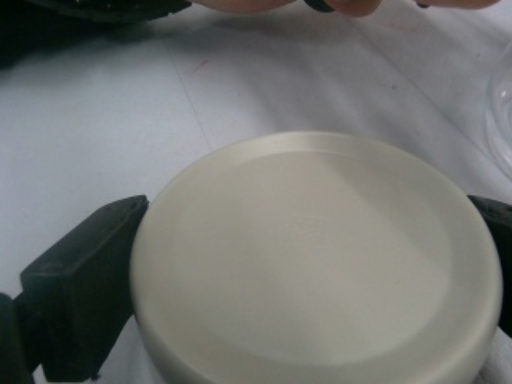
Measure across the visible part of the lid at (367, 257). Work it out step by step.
True size ≈ 7.3 cm
Edge pixels: (132, 257), (496, 257)
Size in the image = 496 - 132 = 364 px
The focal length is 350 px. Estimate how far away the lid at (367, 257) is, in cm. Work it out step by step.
Distance = focal length * true size / size in the image = 350 * 7.3 / 364 = 7.0 cm
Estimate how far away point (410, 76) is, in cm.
15.5
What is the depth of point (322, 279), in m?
0.07
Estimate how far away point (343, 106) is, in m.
0.15
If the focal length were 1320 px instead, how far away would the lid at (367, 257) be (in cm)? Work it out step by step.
Distance = focal length * true size / size in the image = 1320 * 7.3 / 364 = 26.5 cm
